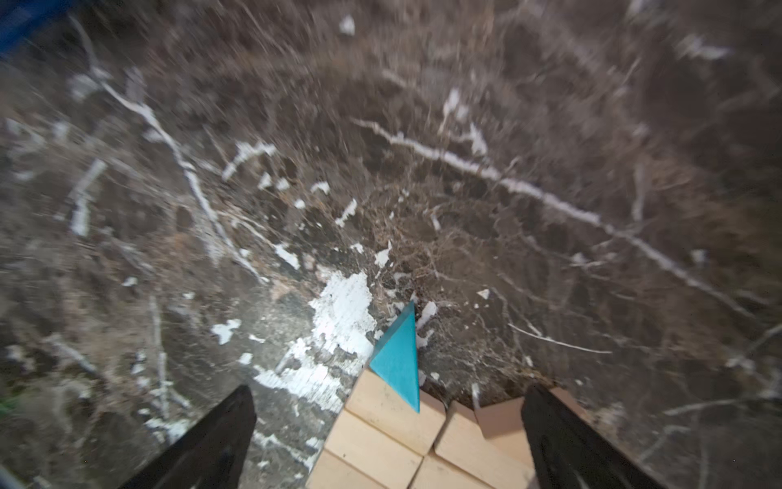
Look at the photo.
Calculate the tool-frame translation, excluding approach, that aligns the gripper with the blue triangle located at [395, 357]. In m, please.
0.003 m right, 0.040 m down
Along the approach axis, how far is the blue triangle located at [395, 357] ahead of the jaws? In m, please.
About 0.055 m
